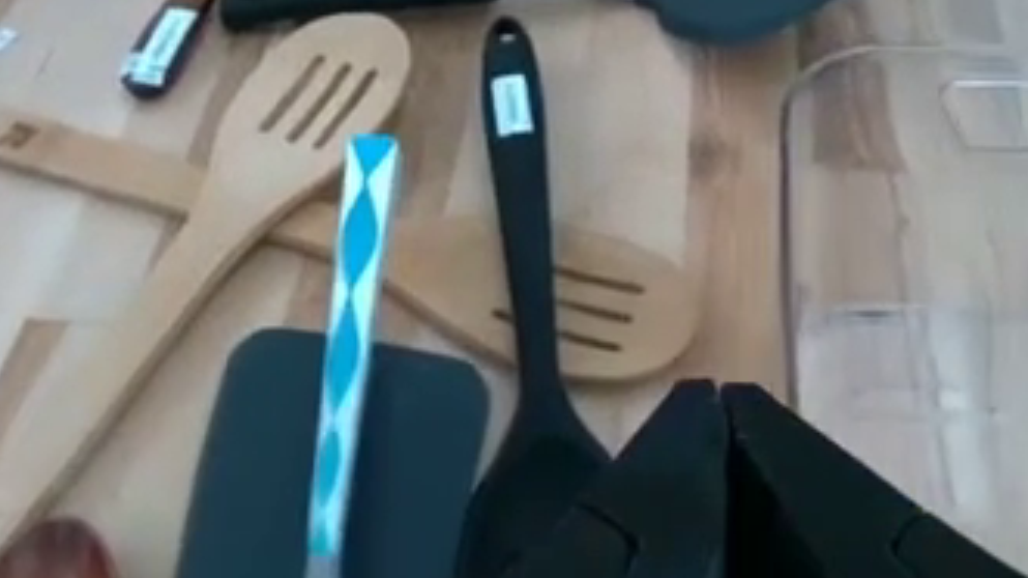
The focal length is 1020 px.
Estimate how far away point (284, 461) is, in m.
0.27
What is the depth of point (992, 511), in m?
0.30
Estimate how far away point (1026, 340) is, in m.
0.34
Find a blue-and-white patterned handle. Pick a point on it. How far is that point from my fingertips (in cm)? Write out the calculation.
Where the fingertips would meet: pixel (724, 421), depth ~ 10.9 cm
Blue-and-white patterned handle: pixel (371, 169), depth ~ 29.6 cm
Forward = object depth - fingertip depth = 29.6 - 10.9 = 18.7 cm
Right of the fingertips ~ -8.5 cm
Down from the fingertips ~ -4.2 cm
Straight-line distance = sqrt(forward**2 + right**2 + down**2) = sqrt(18.7**2 + (-8.5)**2 + (-4.2)**2) = 21.0 cm
